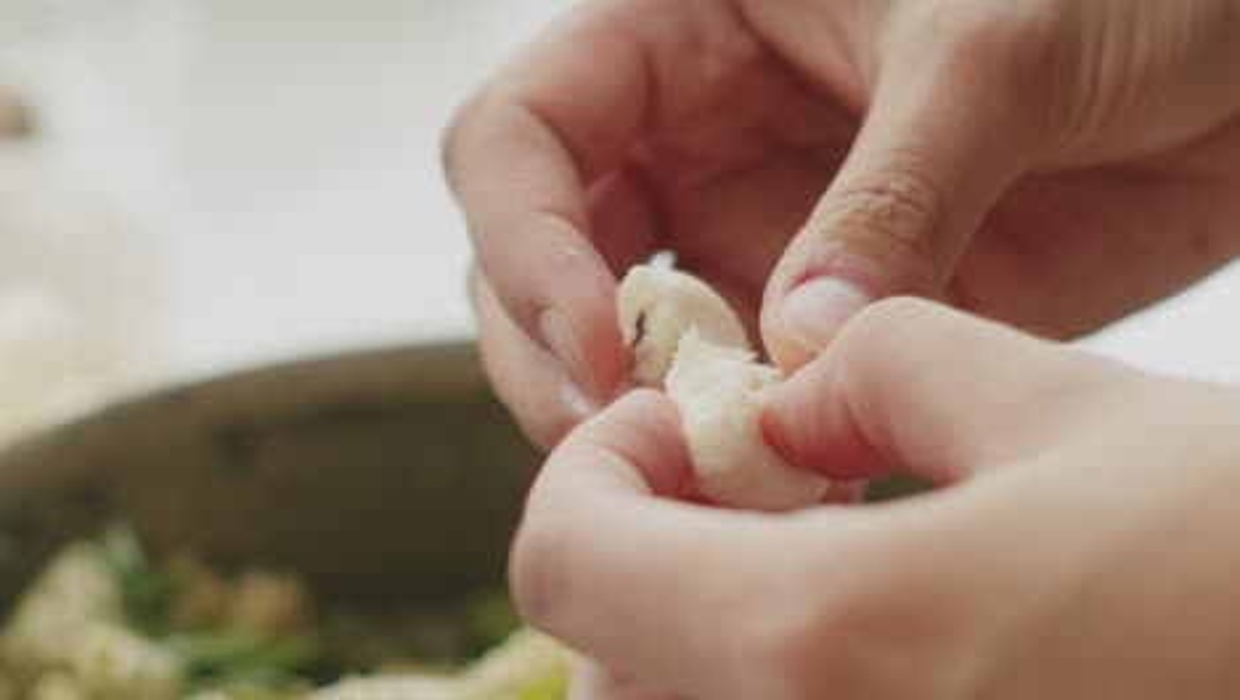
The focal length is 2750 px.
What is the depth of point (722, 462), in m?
0.361
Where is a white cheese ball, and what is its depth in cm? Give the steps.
Location: (735, 430)
Edges: (684, 338), (777, 510)
Size in the image = √((777 − 684)² + (510 − 338)²) = 196 px
True size ≈ 2.6 cm
Depth = focal length × true size ÷ size in the image = 2750 × 2.6 ÷ 196 = 36.5 cm
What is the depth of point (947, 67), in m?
0.415
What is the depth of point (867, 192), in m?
0.403
